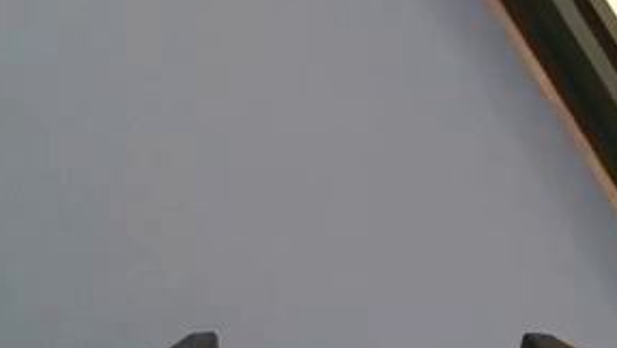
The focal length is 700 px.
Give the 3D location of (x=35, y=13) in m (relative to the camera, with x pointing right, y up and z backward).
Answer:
(-0.076, 0.044, -0.198)

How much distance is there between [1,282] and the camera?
17.7cm

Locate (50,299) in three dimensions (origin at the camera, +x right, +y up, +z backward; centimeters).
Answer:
(-6.8, -3.3, -17.9)

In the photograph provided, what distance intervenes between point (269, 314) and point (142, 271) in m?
0.04

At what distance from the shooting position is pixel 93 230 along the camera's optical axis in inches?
7.34

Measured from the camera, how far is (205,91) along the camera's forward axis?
20.6 centimetres

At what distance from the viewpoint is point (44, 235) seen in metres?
0.18

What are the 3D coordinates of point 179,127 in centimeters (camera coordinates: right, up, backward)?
(-3.7, 1.3, -20.1)

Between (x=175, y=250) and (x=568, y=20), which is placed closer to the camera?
(x=175, y=250)

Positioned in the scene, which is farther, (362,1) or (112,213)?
(362,1)

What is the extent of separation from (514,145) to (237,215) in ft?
0.31

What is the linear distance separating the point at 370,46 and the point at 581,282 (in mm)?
102

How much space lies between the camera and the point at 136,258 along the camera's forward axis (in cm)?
18.7

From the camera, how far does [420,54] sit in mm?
228

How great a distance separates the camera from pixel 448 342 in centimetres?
20.5

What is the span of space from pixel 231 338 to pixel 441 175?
83 mm

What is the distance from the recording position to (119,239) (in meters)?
0.19

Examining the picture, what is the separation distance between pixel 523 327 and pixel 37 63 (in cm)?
16.3

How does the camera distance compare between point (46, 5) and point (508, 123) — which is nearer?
point (46, 5)

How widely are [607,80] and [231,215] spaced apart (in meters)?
0.13

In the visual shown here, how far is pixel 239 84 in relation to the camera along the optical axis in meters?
0.21
